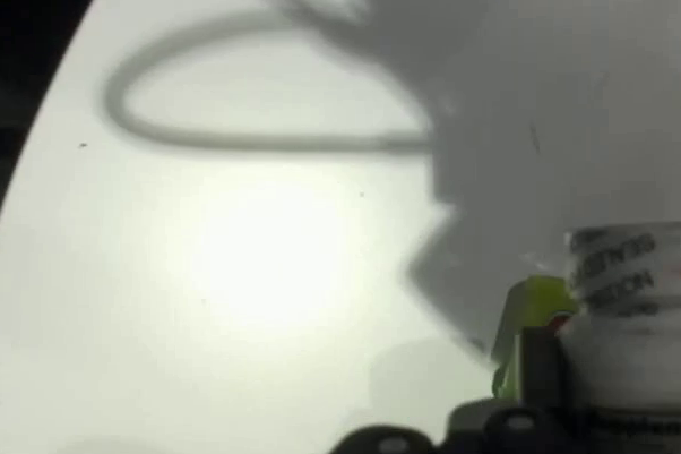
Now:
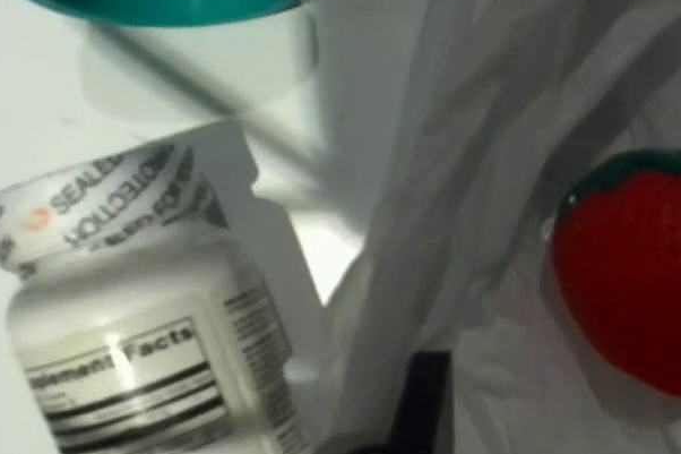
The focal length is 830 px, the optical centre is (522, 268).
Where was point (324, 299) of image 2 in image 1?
out of view
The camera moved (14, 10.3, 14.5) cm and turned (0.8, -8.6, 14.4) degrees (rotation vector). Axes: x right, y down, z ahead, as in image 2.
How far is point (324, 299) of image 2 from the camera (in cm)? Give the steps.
Match in image 1: out of view, so can't triangulate
Depth by eye ~ 18.9 cm
